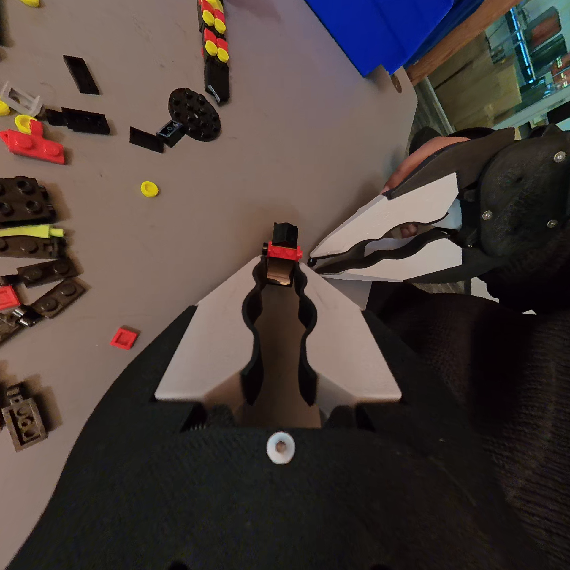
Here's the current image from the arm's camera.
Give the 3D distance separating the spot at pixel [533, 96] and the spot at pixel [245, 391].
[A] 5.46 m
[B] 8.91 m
[A] 5.46 m
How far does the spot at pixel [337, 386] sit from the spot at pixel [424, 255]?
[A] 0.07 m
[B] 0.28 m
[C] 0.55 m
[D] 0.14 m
[D] 0.14 m
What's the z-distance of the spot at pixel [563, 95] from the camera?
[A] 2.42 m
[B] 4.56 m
[A] 2.42 m
